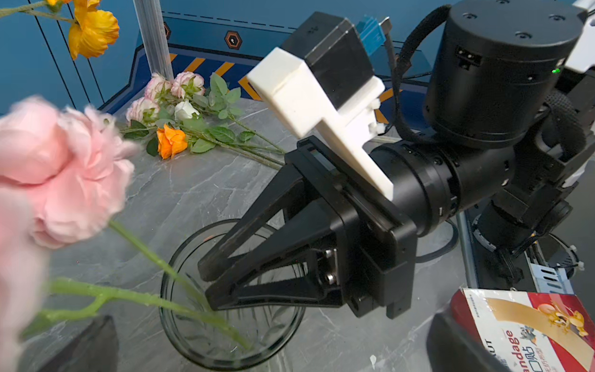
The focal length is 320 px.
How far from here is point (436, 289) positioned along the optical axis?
0.47m

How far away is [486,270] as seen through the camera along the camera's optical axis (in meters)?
0.49

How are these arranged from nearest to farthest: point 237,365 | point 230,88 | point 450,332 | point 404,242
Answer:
point 450,332, point 404,242, point 237,365, point 230,88

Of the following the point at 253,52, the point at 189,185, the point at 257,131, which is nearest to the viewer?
the point at 189,185

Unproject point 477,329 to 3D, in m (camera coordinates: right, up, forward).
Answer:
(0.201, -0.149, 0.396)

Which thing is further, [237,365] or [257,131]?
[257,131]

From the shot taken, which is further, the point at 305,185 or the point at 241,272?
the point at 305,185

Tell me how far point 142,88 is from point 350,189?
0.80m

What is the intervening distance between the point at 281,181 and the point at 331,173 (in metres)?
0.03

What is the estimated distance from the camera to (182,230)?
19.60 inches

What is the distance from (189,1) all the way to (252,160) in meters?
0.41

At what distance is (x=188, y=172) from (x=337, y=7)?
441 millimetres

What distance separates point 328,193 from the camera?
0.18 meters

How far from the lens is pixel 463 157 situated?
204 millimetres

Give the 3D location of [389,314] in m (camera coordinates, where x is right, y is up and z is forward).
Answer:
(0.050, -0.066, 0.191)

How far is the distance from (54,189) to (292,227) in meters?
0.11

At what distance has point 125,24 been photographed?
69.0cm

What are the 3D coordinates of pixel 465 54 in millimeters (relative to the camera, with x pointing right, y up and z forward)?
(84, 62, 161)

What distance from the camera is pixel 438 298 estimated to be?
18.23 inches

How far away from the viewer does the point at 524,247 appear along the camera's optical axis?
1.630 ft

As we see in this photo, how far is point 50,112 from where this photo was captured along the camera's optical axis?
114 mm

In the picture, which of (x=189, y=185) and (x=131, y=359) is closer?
(x=131, y=359)

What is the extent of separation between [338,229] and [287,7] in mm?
634
